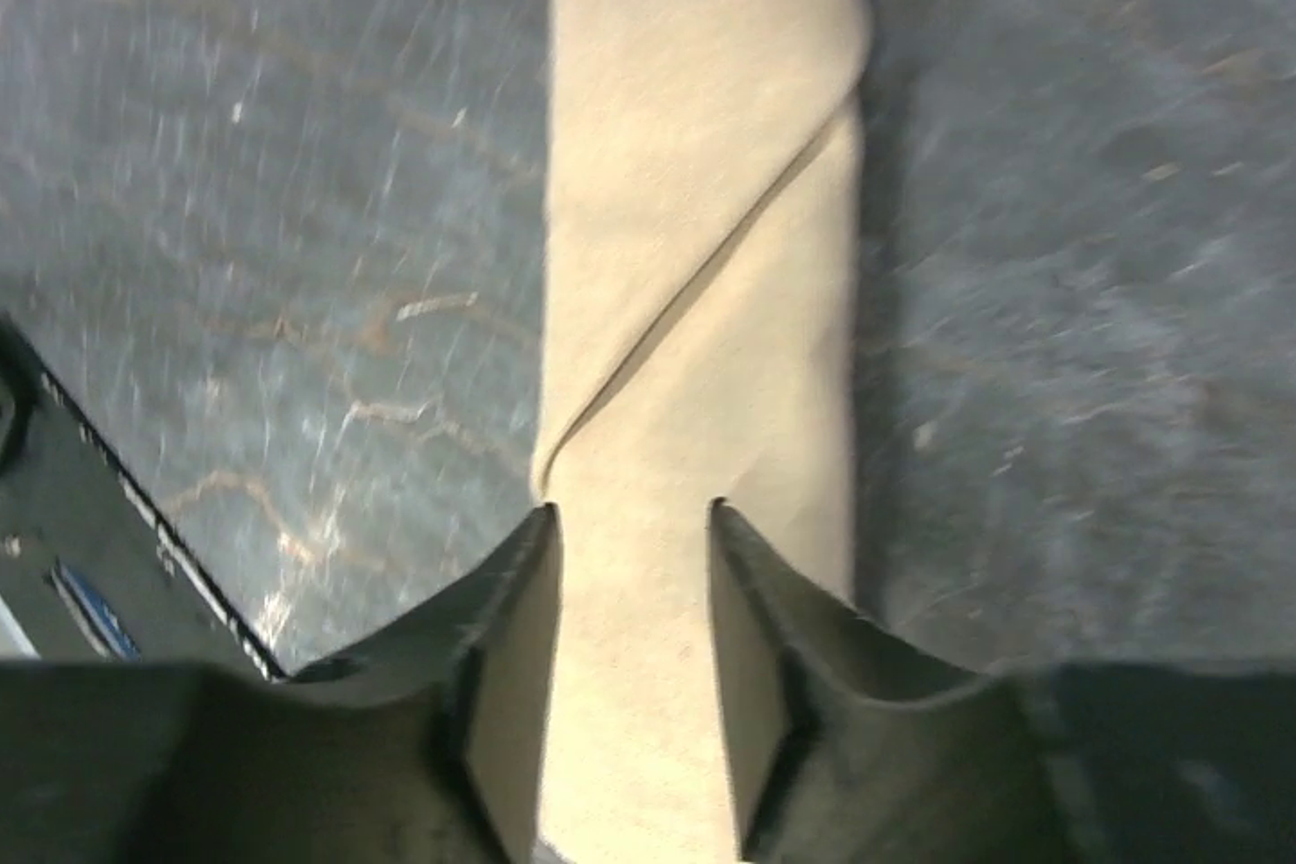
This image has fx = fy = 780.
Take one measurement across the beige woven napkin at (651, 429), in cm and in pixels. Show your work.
Real size: about 8.1 cm
Opposite edges: (540, 426), (848, 436)
Size in pixels = sqrt((848 - 540)^2 + (436 - 426)^2) = 308 px
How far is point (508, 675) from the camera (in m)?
0.09
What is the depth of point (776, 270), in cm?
18.1
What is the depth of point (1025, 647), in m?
0.18
